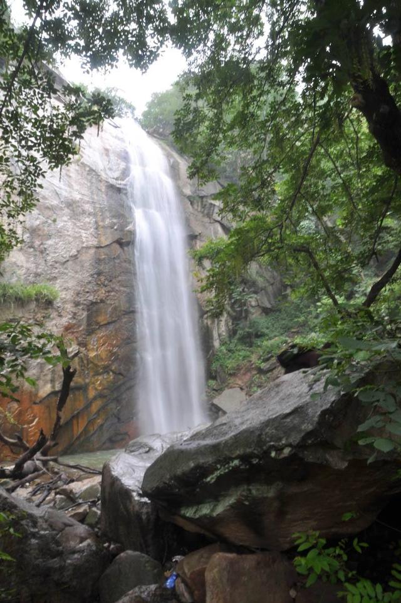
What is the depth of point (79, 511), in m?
4.73
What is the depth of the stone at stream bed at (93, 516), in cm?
466.0
